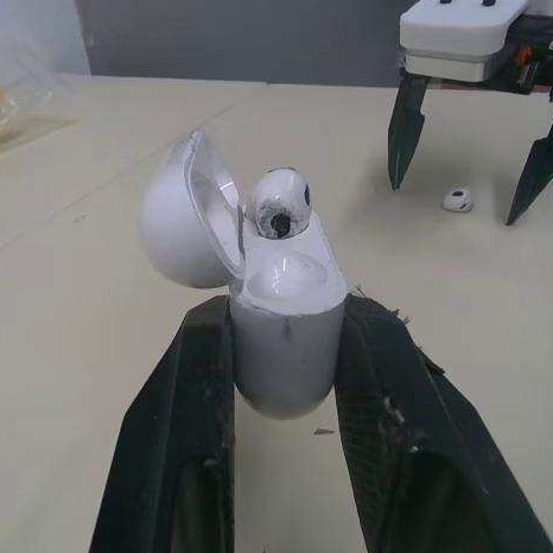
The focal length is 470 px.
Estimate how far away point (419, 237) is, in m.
0.283
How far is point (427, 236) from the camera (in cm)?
28.4
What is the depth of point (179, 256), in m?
0.079
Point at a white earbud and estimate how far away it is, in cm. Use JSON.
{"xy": [279, 208], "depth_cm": 8.5}
